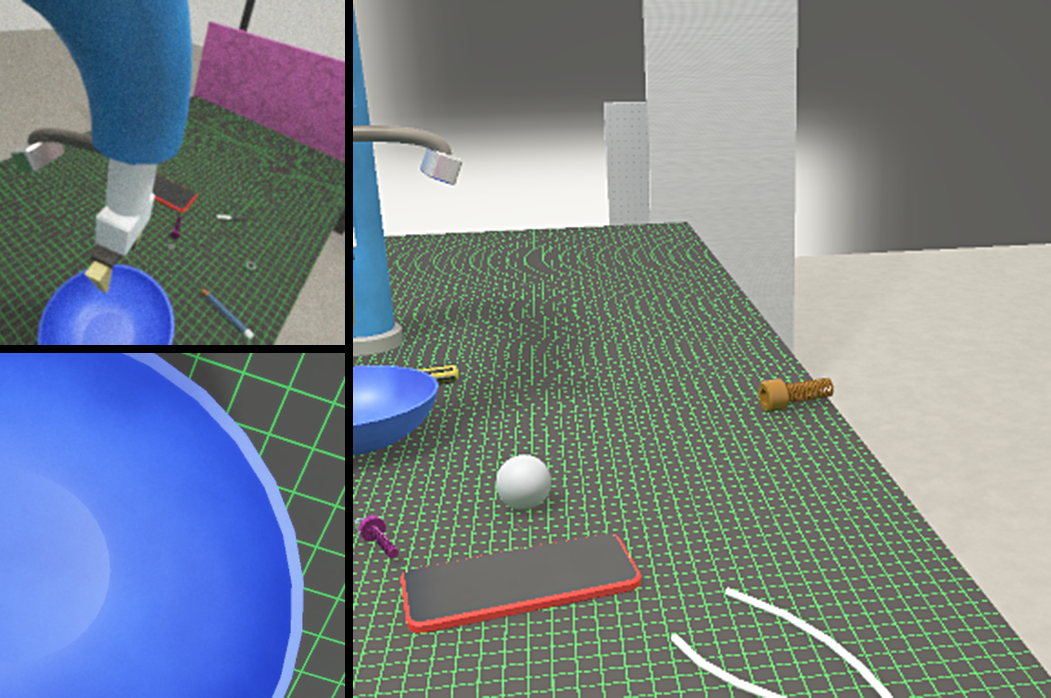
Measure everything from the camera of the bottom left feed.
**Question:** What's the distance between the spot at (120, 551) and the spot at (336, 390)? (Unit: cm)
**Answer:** 7.9 centimetres.

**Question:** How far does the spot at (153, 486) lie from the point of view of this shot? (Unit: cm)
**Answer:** 23.6 centimetres.

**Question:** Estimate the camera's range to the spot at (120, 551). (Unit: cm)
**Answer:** 24.8 centimetres.

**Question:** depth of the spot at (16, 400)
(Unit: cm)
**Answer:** 22.2 centimetres.

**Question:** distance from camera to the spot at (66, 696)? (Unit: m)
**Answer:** 0.260 metres.

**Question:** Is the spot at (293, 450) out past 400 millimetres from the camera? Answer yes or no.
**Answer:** No.

